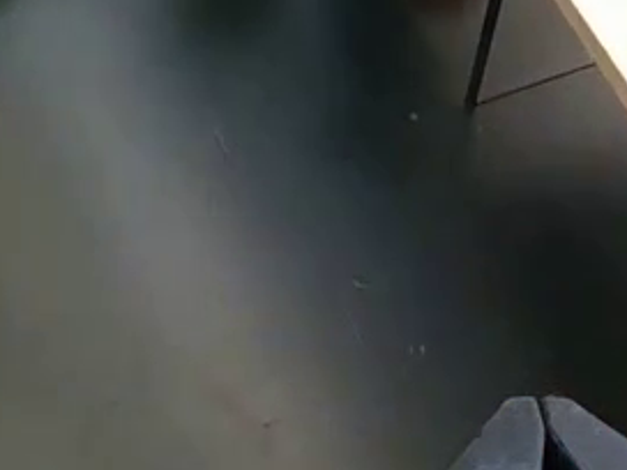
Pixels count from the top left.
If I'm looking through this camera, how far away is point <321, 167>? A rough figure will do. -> 50 centimeters.
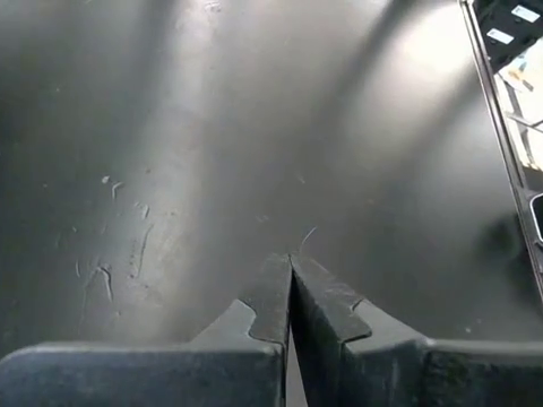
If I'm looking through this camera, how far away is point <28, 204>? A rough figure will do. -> 18 centimeters.
